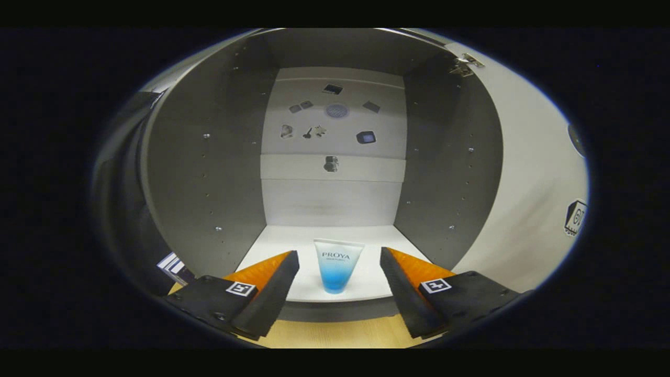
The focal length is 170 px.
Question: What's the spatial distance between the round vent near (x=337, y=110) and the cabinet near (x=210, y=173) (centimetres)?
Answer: roughly 36.3 centimetres

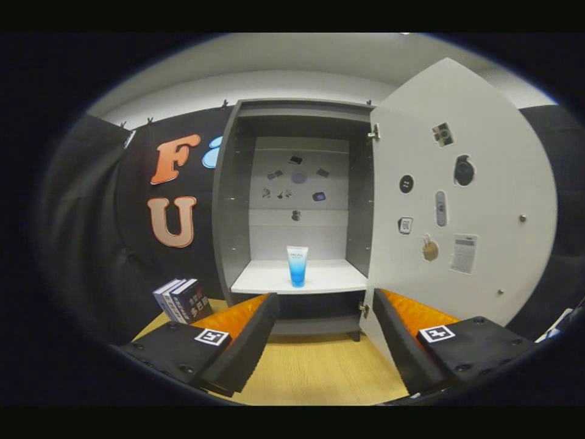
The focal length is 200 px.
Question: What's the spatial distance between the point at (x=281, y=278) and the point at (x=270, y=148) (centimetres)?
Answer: roughly 58.0 centimetres

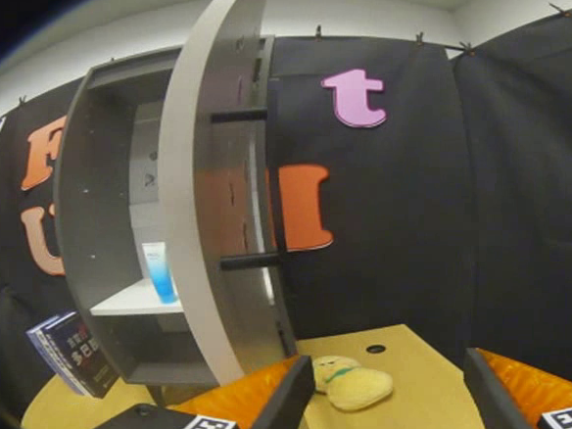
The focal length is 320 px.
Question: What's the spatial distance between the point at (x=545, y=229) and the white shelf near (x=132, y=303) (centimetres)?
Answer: roughly 118.5 centimetres

